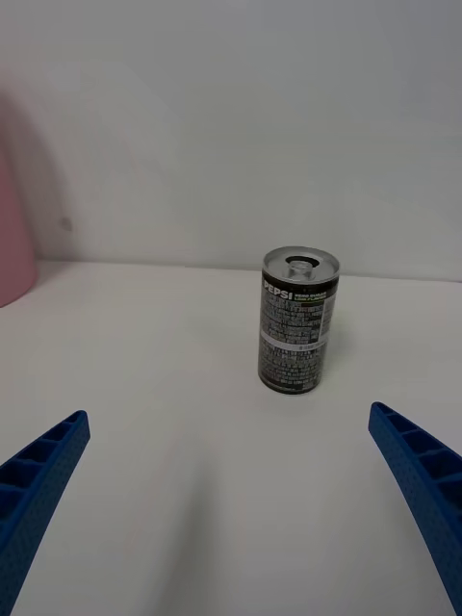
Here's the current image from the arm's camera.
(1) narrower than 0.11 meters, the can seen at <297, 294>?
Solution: yes
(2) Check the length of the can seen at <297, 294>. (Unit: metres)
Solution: I'd say 0.111 meters.
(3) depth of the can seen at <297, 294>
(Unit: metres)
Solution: About 0.248 meters from the camera.
